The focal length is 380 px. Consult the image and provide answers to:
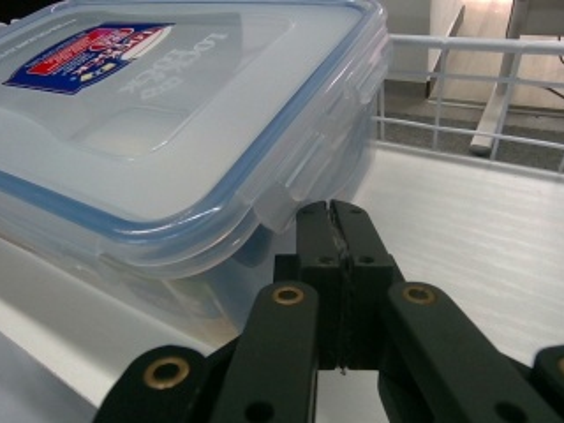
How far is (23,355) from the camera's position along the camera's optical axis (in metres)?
0.387

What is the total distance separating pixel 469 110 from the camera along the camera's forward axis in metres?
1.477

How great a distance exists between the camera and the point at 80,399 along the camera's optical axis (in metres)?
0.342

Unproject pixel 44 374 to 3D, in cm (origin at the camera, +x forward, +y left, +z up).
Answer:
(36.6, 22.4, -15.4)

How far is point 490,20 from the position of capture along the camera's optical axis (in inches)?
75.71

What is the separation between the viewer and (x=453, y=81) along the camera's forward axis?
1.623 m

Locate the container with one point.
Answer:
(143, 133)

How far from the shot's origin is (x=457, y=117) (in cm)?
146.4

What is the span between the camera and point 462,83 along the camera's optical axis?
5.264 ft

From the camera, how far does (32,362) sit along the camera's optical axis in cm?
37.8
